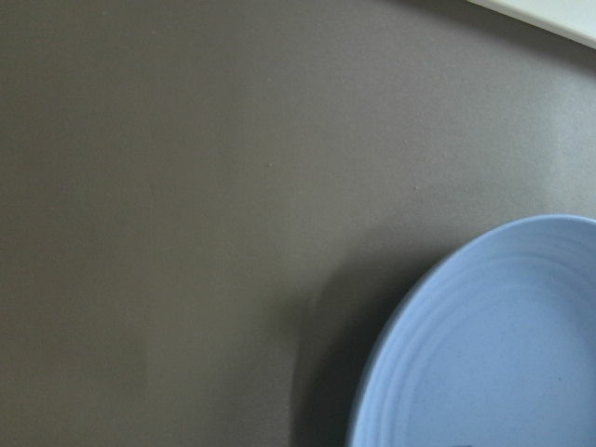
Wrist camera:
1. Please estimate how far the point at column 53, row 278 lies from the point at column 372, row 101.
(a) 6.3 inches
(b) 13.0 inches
(a) 6.3 inches
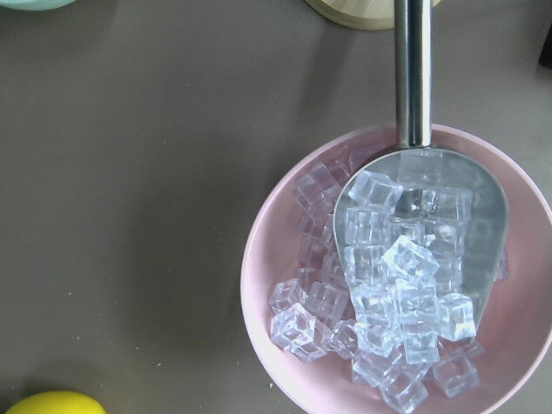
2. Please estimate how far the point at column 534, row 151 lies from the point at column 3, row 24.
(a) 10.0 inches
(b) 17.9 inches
(b) 17.9 inches
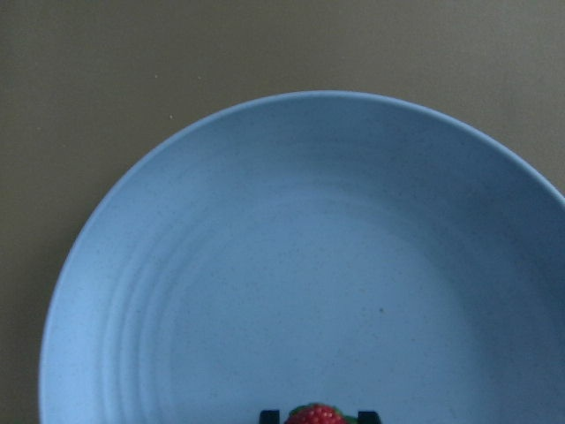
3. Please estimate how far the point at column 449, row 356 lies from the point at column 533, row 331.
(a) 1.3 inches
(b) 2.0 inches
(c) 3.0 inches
(a) 1.3 inches
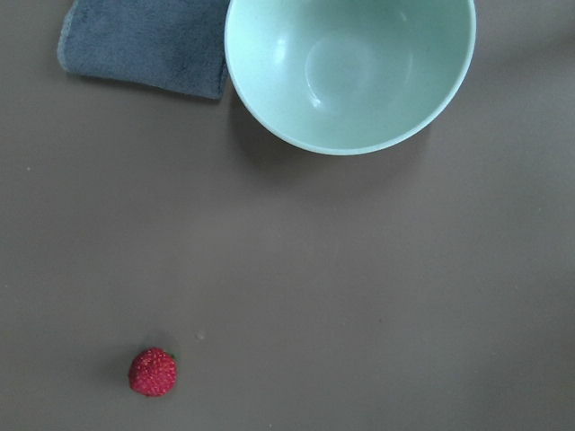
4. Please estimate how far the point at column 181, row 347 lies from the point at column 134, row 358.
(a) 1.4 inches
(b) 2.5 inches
(a) 1.4 inches
